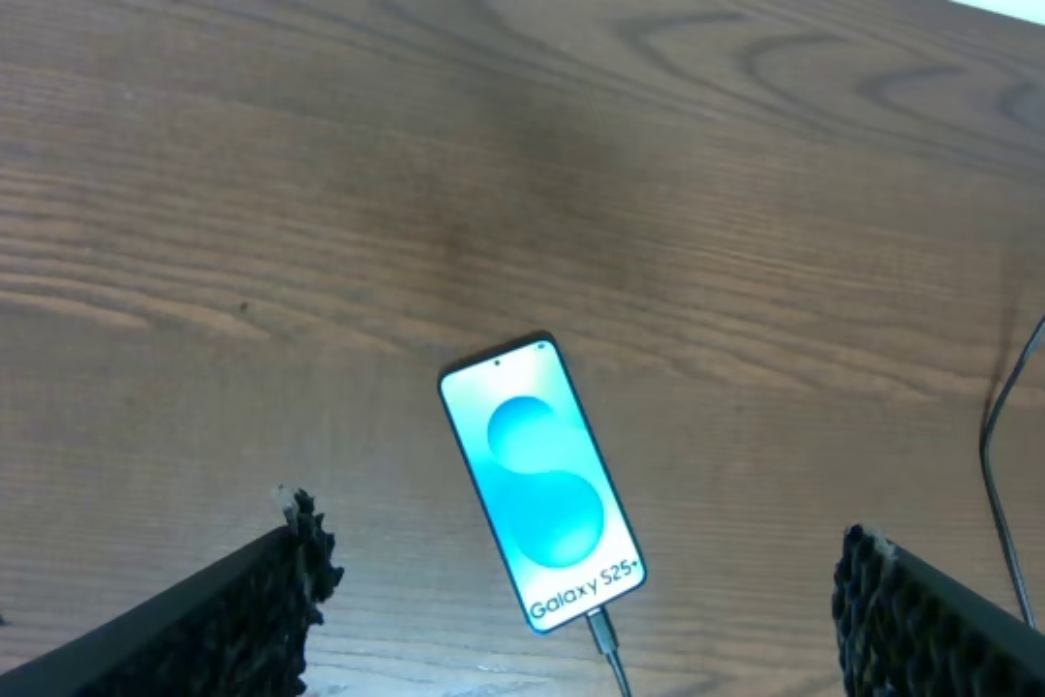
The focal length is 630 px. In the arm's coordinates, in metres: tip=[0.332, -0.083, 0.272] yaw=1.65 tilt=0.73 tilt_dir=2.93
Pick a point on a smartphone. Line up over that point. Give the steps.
Smartphone: pixel (552, 506)
Where the gripper would land: (459, 520)
Gap right in the picture ≈ 0.052 m
Gap up in the picture ≈ 0.008 m
Picture right, in the arm's axes = (cos(yaw), sin(yaw)) = (cos(1.65), sin(1.65)) = (-0.079, 0.997)
Picture up, in the arm's axes = (-sin(yaw), cos(yaw)) = (-0.997, -0.079)
Move = gap right · picture right + gap up · picture up = 0.052 · (-0.079, 0.997) + 0.008 · (-0.997, -0.079) = (-0.012, 0.051) m
Target = tip + move = (0.332, -0.083) + (-0.012, 0.051) = (0.320, -0.032) m
Length of the move = √((-0.012)² + 0.051²) = 0.052 m
Lined up before the move (within 0.02 m)? 0.052 ≥ 0.02, so no
